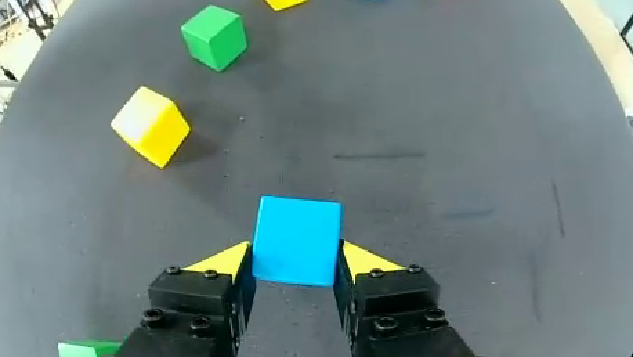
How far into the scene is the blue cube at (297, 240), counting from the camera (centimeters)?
Roughly 9.9 cm.
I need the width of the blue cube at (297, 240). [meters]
Just about 0.030 m.
